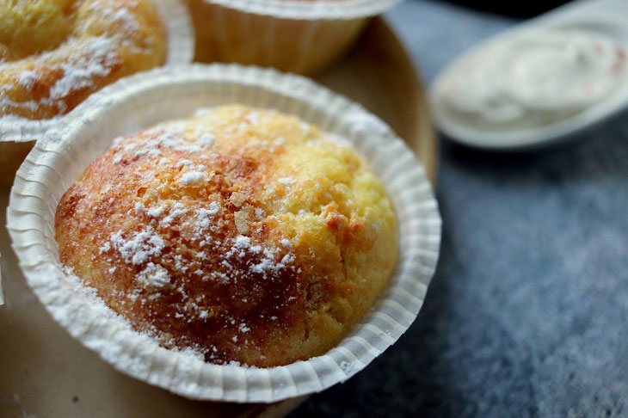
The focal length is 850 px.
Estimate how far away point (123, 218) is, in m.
0.141
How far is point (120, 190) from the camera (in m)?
0.144
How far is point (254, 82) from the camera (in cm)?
17.5
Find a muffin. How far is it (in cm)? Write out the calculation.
Location: (233, 234)
Opposite edges: (55, 218), (396, 252)
Span in pixels = √((396 − 55)² + (252 − 218)²) = 343 px
Physical span ≈ 5.8 cm
Depth = focal length × physical span ÷ span in pixels = 850 × 5.8 ÷ 343 = 14.4 cm
